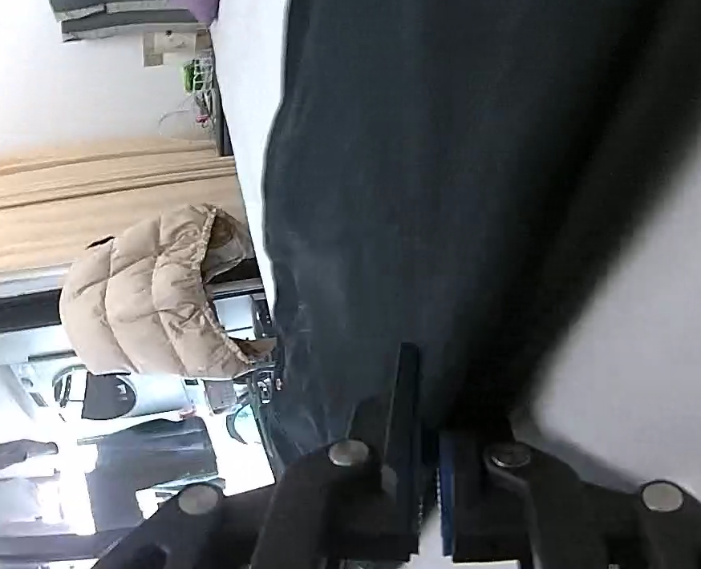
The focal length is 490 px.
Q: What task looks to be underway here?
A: Handling or folding dark fabric
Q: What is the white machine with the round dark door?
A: A front-loading washing machine
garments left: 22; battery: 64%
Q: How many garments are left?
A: 22 garments
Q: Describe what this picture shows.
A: A black gripper is holding or touching dark fabric on a white surface, in a sideways view of a room with a puffy coat and a washing machine in the background.
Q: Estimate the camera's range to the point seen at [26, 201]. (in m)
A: 1.67
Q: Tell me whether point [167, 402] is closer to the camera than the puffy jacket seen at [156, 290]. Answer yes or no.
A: no
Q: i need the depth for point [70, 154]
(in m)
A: 1.93
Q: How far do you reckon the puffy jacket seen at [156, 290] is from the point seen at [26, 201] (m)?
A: 0.91
